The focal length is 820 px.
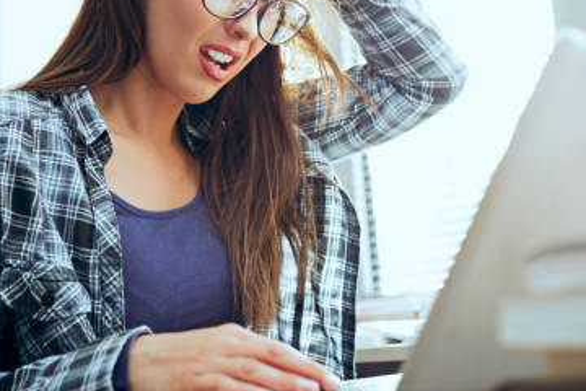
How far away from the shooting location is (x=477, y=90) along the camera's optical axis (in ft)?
6.10

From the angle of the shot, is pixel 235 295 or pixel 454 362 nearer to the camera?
pixel 454 362

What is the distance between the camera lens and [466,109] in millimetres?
1889

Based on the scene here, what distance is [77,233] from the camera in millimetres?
1005

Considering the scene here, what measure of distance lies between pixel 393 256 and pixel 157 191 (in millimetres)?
1005

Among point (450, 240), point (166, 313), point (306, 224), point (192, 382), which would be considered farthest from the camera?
point (450, 240)

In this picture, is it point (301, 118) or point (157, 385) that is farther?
point (301, 118)

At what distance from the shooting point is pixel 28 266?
88 cm

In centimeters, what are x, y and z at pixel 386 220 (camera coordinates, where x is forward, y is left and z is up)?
(213, -24, -6)

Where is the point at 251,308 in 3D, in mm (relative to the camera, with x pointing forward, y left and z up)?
(1154, 58, -157)

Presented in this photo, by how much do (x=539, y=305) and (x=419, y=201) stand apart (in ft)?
5.78

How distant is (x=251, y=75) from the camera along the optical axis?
1395 millimetres

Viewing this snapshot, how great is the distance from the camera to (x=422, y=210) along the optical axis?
6.66 ft

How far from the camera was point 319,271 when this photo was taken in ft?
4.22

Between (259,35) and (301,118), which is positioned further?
(301,118)

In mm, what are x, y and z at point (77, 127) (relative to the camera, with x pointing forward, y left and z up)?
(1090, 288, 90)

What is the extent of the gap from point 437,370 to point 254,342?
0.22 m

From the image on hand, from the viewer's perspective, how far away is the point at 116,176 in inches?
46.8

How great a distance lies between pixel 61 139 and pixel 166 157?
0.87ft

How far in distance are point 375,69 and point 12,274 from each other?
0.87 m

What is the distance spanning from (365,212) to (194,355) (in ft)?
5.24

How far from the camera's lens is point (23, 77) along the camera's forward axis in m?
2.42

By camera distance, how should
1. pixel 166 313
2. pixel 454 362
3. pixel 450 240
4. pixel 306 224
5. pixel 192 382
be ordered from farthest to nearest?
pixel 450 240
pixel 306 224
pixel 166 313
pixel 192 382
pixel 454 362
